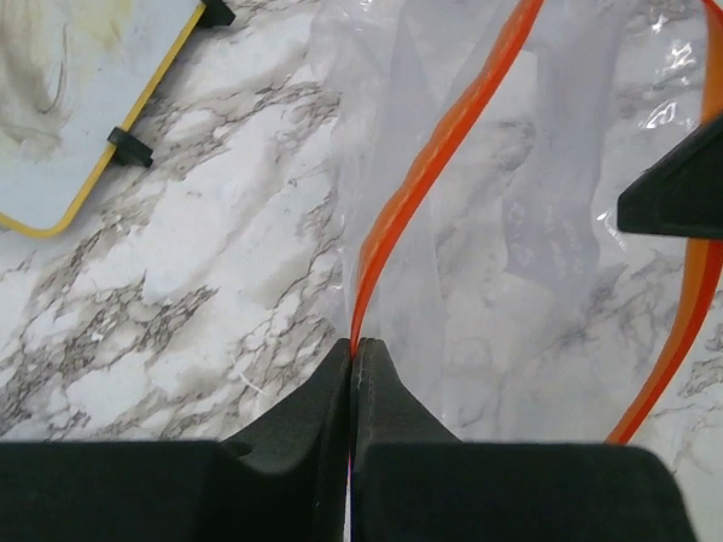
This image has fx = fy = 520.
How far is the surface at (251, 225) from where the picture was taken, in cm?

41.0 centimeters

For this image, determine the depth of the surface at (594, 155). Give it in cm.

41.2 centimeters

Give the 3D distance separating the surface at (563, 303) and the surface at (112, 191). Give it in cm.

36.0 centimeters

